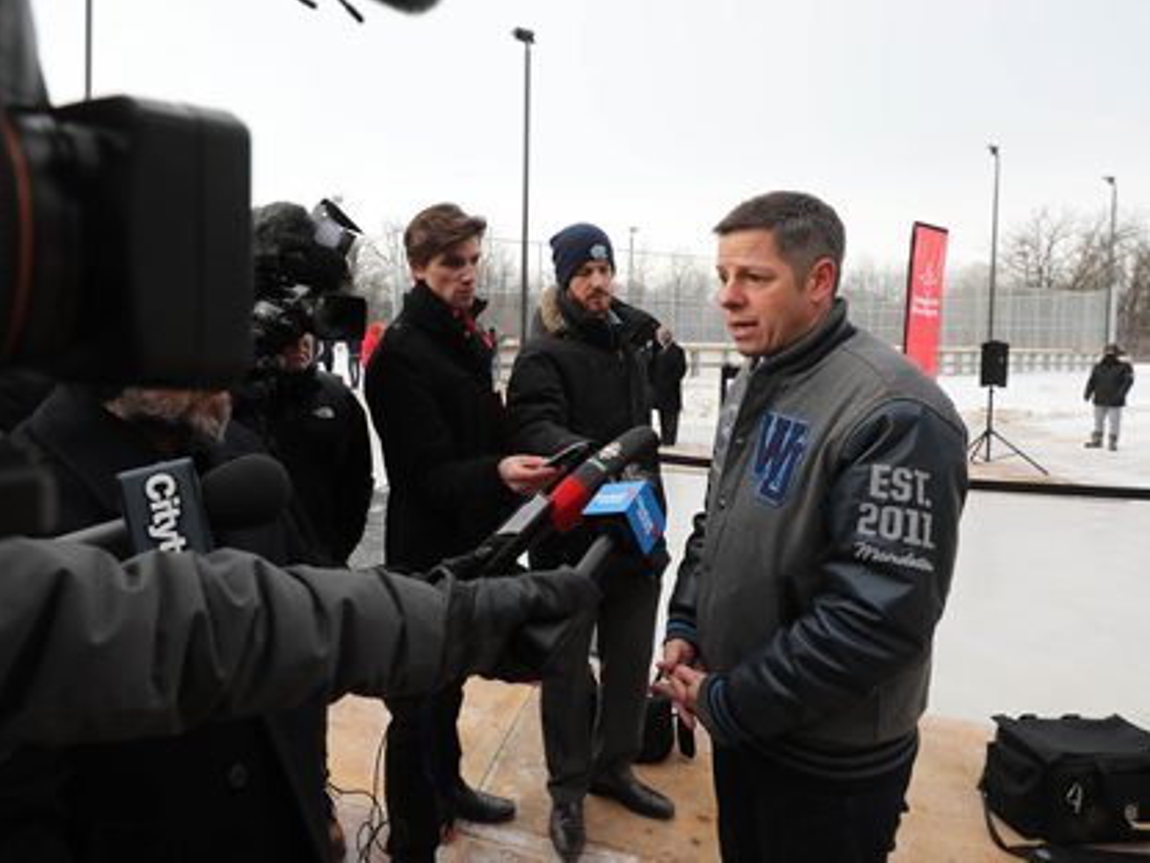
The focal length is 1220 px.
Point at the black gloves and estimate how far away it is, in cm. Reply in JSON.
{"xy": [512, 620], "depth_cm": 132.3}
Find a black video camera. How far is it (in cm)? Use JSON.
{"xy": [302, 277], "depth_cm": 232.6}
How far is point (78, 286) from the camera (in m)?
0.910
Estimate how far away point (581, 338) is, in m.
2.875
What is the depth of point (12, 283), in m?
0.884
